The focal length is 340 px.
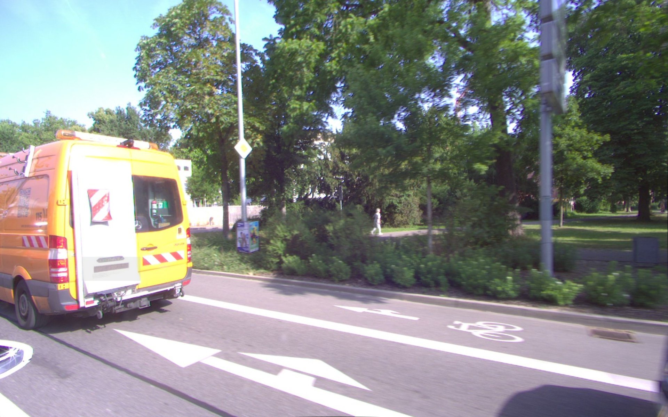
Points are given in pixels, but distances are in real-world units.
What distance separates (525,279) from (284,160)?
15.8m

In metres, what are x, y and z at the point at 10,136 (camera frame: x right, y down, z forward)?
(-53.22, -12.48, 56.06)

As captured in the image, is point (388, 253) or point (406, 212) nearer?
point (388, 253)

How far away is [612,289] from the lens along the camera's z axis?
5062 mm

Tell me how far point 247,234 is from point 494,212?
6.77 m

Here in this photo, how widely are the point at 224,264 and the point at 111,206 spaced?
5.29 meters

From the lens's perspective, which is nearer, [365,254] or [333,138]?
[365,254]

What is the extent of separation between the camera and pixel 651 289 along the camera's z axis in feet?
16.4

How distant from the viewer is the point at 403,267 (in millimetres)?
6965

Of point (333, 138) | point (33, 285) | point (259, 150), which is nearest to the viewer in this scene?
point (33, 285)

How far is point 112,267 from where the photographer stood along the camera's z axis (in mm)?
4509

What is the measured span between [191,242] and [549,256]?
257 inches

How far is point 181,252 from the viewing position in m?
5.43

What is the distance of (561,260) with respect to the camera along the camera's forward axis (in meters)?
7.53

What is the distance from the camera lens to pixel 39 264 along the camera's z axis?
4.39 m

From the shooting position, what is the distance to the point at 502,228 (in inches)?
341

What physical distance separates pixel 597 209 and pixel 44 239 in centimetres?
6283

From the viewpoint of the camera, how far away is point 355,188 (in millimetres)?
28332

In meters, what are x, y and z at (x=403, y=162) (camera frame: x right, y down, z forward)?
(1.72, -1.26, 8.53)

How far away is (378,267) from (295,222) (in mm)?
2588

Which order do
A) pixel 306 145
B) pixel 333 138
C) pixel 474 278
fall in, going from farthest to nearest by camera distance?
1. pixel 306 145
2. pixel 333 138
3. pixel 474 278

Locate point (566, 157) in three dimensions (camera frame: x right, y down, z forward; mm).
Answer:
(16909, -4008, 24859)

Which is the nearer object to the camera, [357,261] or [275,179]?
[357,261]
